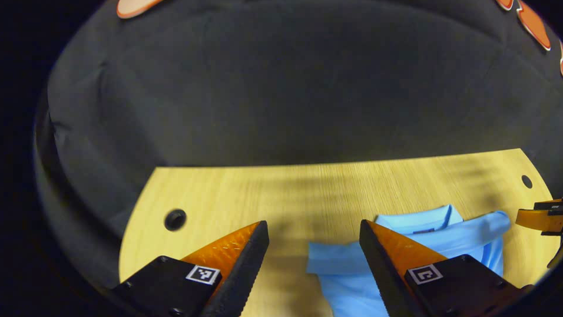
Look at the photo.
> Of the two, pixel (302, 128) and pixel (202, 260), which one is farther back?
pixel (302, 128)
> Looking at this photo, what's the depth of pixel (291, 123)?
11.0 in
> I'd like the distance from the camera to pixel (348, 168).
14.4 in
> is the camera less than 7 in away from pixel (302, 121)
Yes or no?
no
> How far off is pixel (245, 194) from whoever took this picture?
14.3 in
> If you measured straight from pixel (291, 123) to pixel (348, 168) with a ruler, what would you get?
6.7 in
